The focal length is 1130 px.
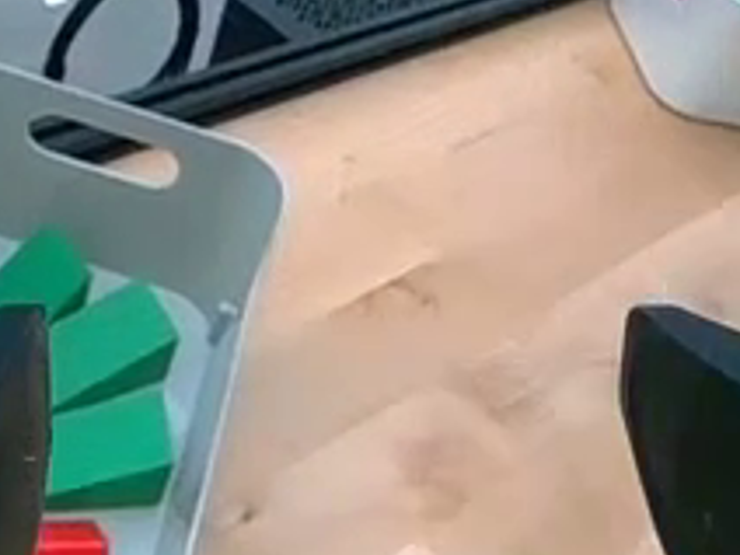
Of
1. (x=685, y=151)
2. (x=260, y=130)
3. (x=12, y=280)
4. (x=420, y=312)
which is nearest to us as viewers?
(x=12, y=280)

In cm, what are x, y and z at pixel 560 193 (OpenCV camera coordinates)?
(9.3, -4.3, 58.1)

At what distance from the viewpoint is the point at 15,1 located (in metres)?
1.897

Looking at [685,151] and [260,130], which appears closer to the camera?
[260,130]

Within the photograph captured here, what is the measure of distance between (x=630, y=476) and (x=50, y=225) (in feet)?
0.819

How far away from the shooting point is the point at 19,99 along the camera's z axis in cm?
39.5

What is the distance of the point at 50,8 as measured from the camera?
1.914m

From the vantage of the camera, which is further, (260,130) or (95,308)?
(260,130)

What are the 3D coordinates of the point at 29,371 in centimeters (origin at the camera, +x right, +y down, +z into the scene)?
(-2.9, 0.8, 9.5)

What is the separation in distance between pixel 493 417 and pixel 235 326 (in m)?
0.123

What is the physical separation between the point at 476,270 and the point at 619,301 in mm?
70

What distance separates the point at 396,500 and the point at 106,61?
1.451 m

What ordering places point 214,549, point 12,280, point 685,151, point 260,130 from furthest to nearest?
point 685,151 > point 260,130 > point 12,280 > point 214,549

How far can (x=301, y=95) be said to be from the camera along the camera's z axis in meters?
0.562

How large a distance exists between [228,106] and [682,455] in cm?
45.2

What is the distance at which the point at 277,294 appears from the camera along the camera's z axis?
0.472 meters

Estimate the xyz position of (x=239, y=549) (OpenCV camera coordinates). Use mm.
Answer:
(-46, 92, 390)

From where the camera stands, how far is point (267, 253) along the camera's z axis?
39.6cm

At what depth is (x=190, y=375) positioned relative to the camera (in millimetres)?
425

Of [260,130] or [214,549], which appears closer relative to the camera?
[214,549]

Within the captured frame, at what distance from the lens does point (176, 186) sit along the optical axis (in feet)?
1.359

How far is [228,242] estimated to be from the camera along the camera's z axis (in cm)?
42.2

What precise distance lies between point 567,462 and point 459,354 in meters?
0.060
